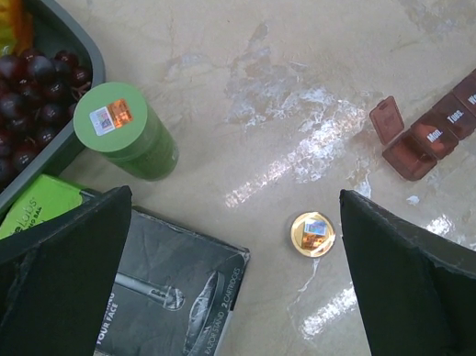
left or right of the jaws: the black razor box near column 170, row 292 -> left
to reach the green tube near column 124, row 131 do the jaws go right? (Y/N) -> N
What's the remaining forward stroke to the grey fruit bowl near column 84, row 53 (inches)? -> about 7.5 inches
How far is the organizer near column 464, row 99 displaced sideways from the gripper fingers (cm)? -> right 20.3 centimeters
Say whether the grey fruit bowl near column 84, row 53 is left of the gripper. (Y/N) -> Y
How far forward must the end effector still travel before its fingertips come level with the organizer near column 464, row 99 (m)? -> about 0.163 meters
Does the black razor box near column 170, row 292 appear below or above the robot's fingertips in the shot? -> below
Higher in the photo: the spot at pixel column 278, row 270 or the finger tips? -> the finger tips
